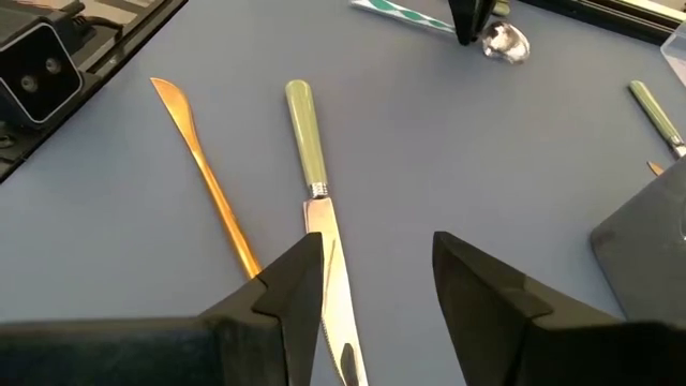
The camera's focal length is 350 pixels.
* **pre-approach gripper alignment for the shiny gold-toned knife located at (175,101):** Left: 131 millimetres / up: 29 millimetres.
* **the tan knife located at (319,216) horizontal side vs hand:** Left.
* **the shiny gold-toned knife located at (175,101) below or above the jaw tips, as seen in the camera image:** Above.
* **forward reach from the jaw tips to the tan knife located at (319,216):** 102 millimetres.
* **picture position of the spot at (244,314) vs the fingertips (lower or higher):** Lower.
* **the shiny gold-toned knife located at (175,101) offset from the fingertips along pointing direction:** 159 millimetres.
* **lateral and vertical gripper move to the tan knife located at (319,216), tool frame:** Left: 25 millimetres / down: 35 millimetres.
